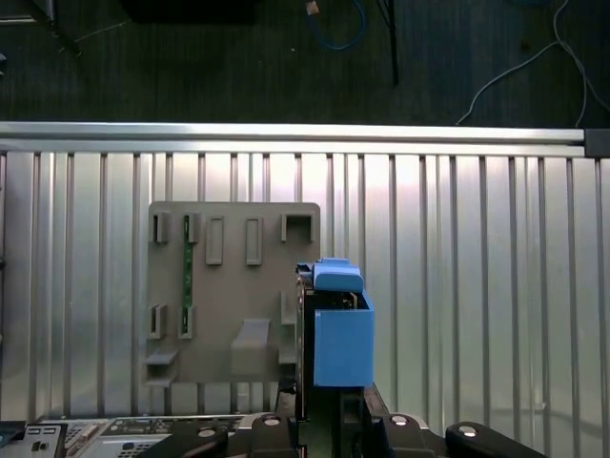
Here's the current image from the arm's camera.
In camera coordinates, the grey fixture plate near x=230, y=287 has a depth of 45.0 centimetres.
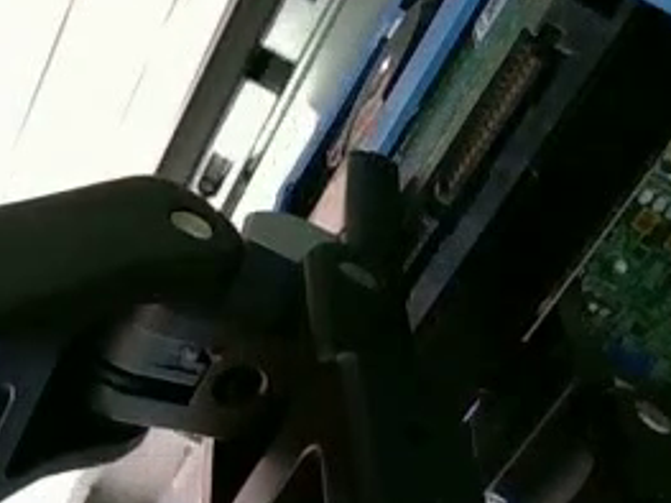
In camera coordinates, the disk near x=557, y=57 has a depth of 12.7 centimetres.
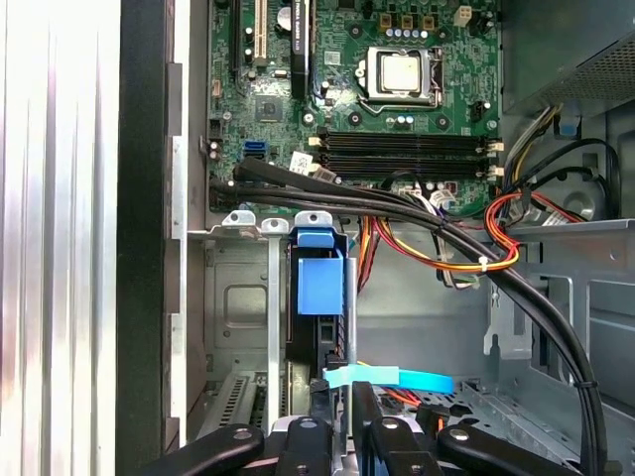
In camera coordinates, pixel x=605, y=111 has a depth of 34.0 centimetres.
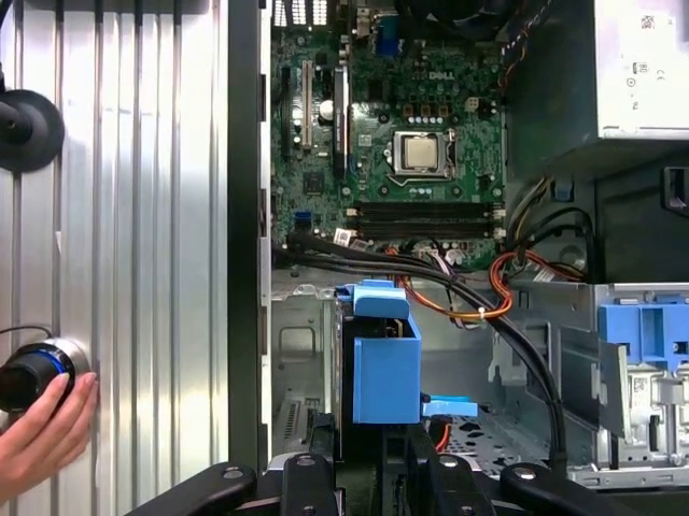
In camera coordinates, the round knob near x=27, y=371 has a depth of 38.1 centimetres.
